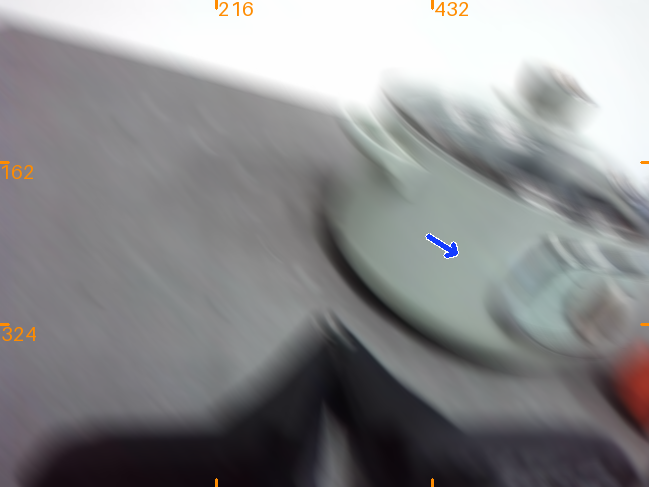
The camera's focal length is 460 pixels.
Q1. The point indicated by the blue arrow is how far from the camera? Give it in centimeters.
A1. 30.4 centimeters

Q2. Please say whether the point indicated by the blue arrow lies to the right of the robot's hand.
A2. yes

